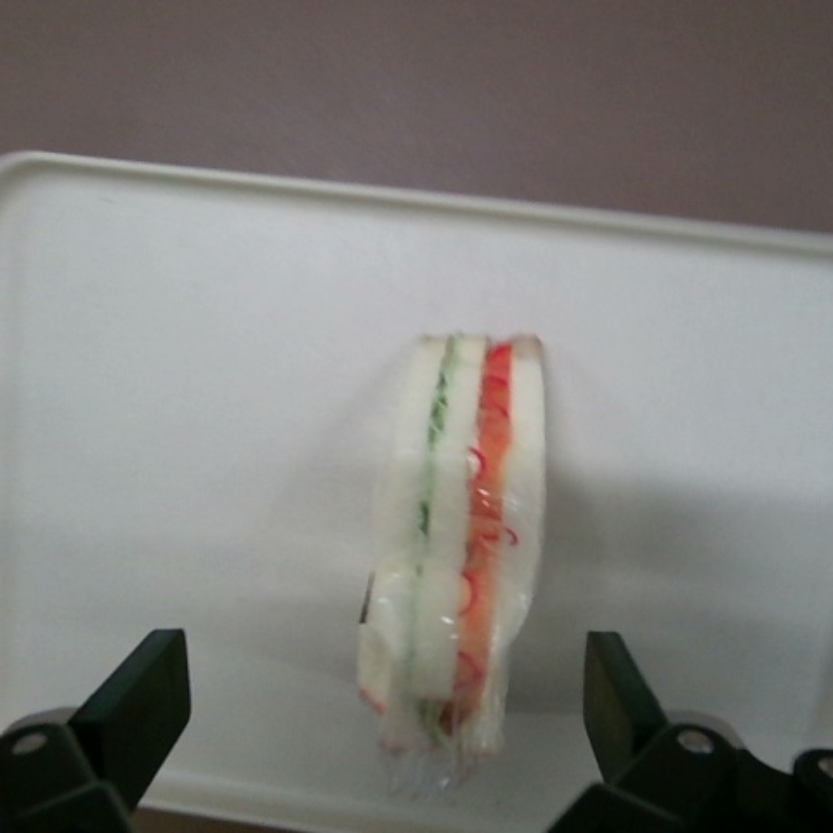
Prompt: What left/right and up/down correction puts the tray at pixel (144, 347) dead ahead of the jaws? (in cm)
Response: Left 10.8 cm, then up 6.5 cm.

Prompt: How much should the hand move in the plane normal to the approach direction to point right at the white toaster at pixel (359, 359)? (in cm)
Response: White toaster not visible.

